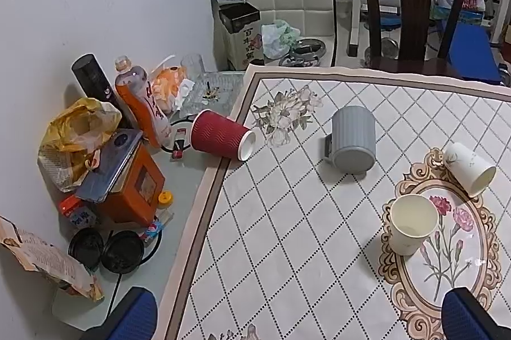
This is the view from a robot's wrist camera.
Query: Distance from the grey mug at (349, 148) to the white paper cup at (414, 216)?
Result: 16.9cm.
Query: Determine whether the red paper cup at (217, 135) is narrower than 10cm.
Result: Yes.
Query: Compute the real length of the red paper cup at (217, 135).
Result: 13.4cm.
